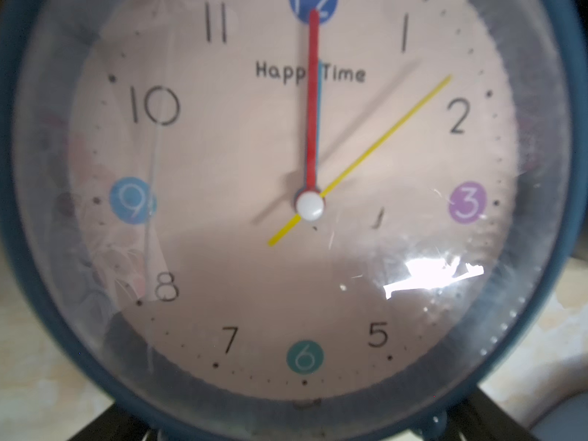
Report the depth difference of pixel x=546, y=343 with respect to pixel x=427, y=402. Roughly is fine. -> Close to 0.04 metres.
Report the depth difference of pixel x=82, y=402 with respect to pixel x=380, y=33. Roughly is fine. -> Close to 0.04 metres.
Report the depth difference of pixel x=584, y=311 with respect to pixel x=397, y=359. Roughly is fine. -> Close to 0.04 metres.
What distance separates pixel x=473, y=39 from the camera? Roughly is fine. -> I'd estimate 0.06 metres.
Pixel x=82, y=402 is how far from pixel x=380, y=33? Roughly is fine. -> That's roughly 0.16 metres.
